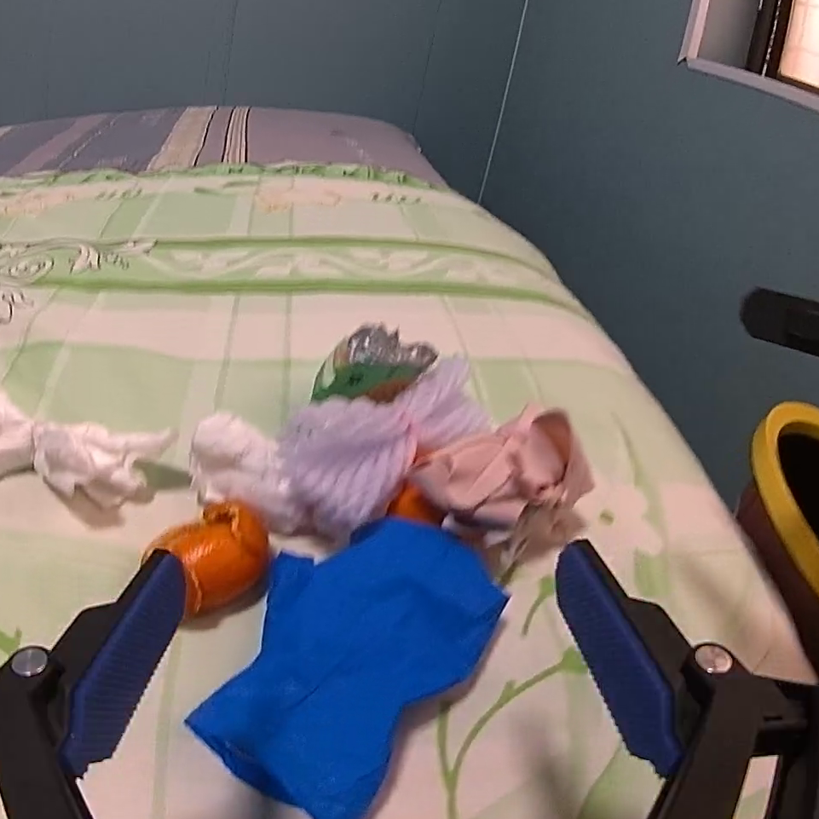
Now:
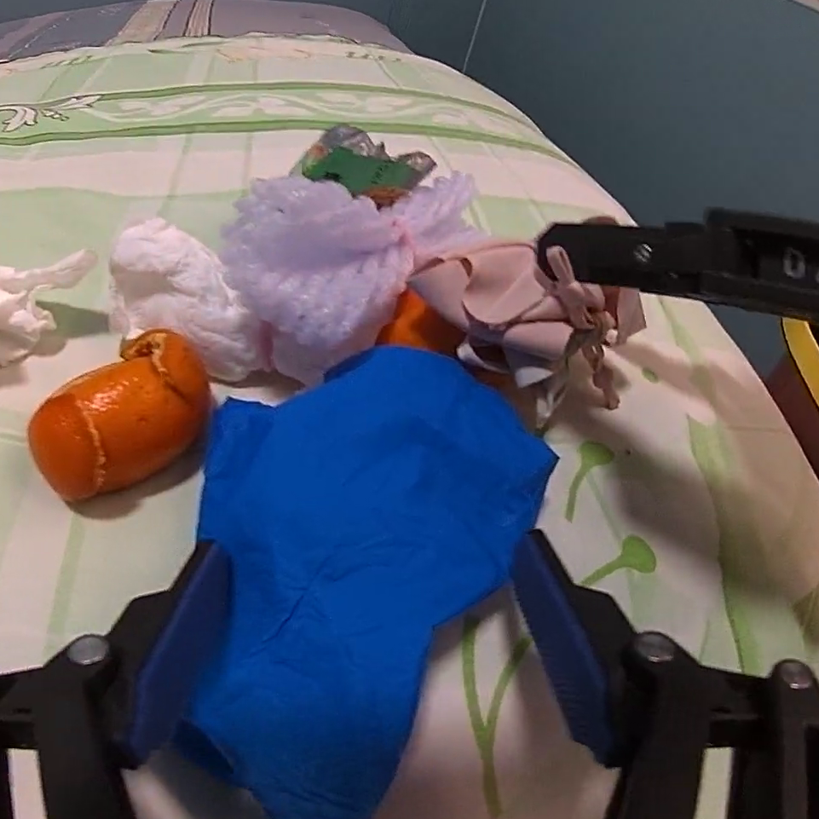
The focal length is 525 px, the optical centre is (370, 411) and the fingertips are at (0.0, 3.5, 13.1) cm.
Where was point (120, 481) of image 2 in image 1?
[209, 606]
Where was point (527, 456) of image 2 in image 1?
[484, 597]
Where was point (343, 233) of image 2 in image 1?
[363, 440]
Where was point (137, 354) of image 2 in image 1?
[218, 519]
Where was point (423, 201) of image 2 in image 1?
[426, 389]
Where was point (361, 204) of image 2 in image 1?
[377, 413]
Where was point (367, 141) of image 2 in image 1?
[385, 334]
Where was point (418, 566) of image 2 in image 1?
[403, 668]
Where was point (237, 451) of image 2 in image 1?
[288, 592]
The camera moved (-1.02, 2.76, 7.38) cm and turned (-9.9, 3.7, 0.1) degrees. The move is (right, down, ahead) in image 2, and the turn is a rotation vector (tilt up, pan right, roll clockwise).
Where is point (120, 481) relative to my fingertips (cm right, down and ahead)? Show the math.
In image 1: (209, 606)
Lens distortion: large, but it mostly cancels out here
Corrected for the turn = (209, 606) rotated by (9.9, -3.7, -0.1) degrees = (180, 511)
Disparity in x = 180 − 120 = 60 px
Pixels from centre = 180 − 370 = -190 px
Depth = (focal length × move right − pixels from centre × move ahead) ÷ disparity = (525 × (-1.02) − (-190) × 7.38) ÷ 60 = (-535.5 − (-1402.2)) ÷ 60 = 866.7 ÷ 60 = 14.4 cm
Right of the camera ≈ -7.5 cm
Down from the camera ≈ 2.1 cm
From the fingertips = (right, down, depth) − fingertips = (-7.5, 2.1, 14.4) − (0.0, 3.5, 13.1) = (-7.5, -1.4, 1.3) cm
Between the fingers? no
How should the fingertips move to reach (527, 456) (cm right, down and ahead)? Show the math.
In image 1: (484, 597)
Lens distortion: small
Corrected for the turn = (484, 597) rotated by (9.9, -3.7, -0.1) degrees = (445, 498)
Disparity in x = 445 − 527 = -82 px
Pixels from centre = 445 − 370 = 75 px
Depth = (focal length × move right − pixels from centre × move ahead) ÷ disparity = (525 × (-1.02) − 75 × 7.38) ÷ (-82) = (-535.5 − 553.5) ÷ (-82) = -1089 ÷ (-82) = 13.3 cm
Right of the camera = (x − centre x) × depth ÷ focal length = (527 − 370) × 13.3 ÷ 525 = 4.0 cm
Down from the camera = (y − centre y) × depth ÷ focal length = (456 − 411) × 13.3 ÷ 525 = 1.1 cm
From the fingertips = (right, down, depth) − fingertips = (4.0, 1.1, 13.3) − (0.0, 3.5, 13.1) = (4.0, -2.4, 0.2) cm
Between the fingers? no
